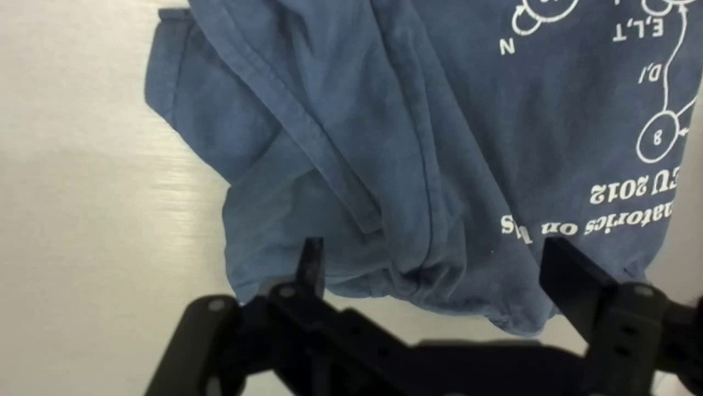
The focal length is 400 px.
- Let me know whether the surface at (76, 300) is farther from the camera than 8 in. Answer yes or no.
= yes
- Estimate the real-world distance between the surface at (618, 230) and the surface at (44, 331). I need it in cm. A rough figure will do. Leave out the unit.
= 38
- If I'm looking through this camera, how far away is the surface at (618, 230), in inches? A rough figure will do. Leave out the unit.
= 9
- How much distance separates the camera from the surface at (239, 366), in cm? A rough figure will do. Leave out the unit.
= 11
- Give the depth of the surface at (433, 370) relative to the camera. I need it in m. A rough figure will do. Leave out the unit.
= 0.08
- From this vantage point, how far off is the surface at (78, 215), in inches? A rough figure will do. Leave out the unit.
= 10
